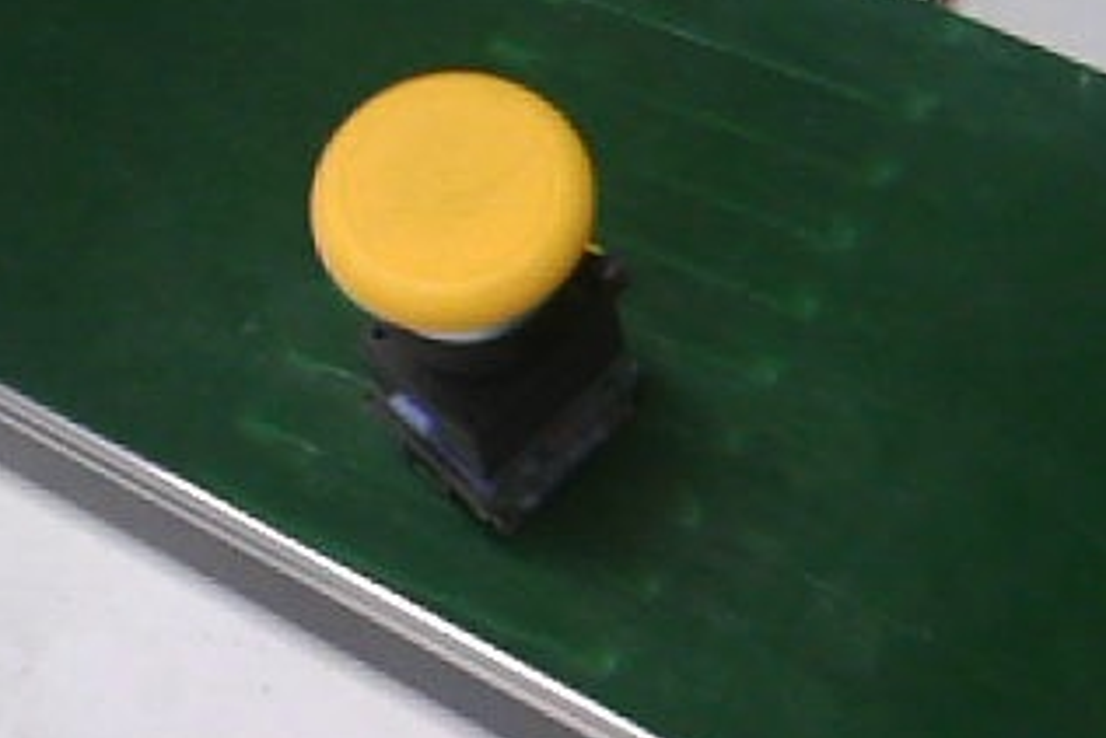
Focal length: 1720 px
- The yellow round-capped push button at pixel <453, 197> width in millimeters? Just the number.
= 36
